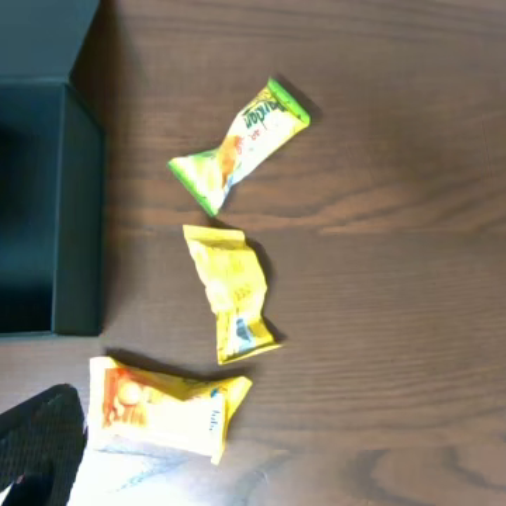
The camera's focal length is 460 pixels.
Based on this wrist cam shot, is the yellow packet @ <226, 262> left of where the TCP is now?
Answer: Yes
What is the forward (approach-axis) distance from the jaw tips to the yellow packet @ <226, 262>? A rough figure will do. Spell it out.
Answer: Twenty-five centimetres
